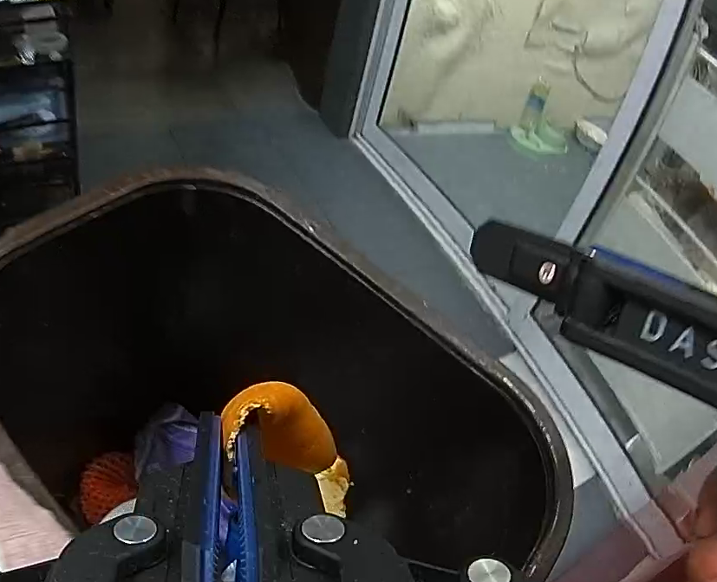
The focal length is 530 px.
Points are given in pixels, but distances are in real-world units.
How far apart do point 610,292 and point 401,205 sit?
1.414 meters

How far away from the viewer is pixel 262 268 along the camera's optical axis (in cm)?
32.6

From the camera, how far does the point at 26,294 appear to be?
9.60 inches

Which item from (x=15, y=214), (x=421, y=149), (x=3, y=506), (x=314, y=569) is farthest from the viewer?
(x=421, y=149)

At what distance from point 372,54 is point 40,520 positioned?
1.550 m

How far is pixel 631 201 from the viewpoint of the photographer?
98.9cm

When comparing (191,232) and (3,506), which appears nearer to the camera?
(3,506)

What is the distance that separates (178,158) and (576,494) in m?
1.346

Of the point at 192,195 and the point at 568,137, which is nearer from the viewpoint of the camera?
the point at 192,195

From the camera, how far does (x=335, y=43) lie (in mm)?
1558

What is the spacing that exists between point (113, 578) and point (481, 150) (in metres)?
1.863

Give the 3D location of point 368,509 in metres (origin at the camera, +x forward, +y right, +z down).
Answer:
(0.386, 0.014, 0.166)

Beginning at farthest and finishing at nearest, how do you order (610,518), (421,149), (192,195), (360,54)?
(421,149)
(360,54)
(610,518)
(192,195)

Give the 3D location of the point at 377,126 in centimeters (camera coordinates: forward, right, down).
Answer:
(162.3, 7.4, -51.3)

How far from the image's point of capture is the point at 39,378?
0.280 metres

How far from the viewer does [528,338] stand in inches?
46.86

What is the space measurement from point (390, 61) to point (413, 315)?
1390 millimetres

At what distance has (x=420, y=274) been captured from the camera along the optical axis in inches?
51.46

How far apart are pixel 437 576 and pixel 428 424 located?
9.05 inches

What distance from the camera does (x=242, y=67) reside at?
81.19 inches

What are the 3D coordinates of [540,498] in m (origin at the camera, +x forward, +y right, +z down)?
(0.237, 0.094, 0.099)

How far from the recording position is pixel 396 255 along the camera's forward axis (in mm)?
1338
